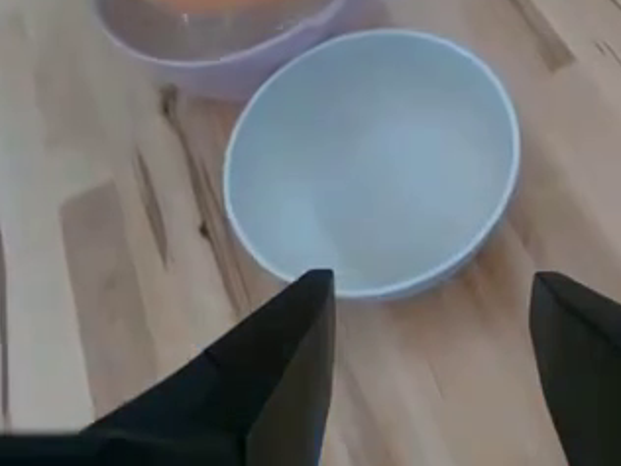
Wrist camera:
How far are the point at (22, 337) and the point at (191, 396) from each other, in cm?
39.9 cm
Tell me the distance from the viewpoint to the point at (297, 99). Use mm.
354 mm
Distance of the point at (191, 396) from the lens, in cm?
6.5 cm
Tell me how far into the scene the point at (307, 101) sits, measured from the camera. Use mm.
356 mm
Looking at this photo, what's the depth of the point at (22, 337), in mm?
424 mm
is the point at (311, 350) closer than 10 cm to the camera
yep
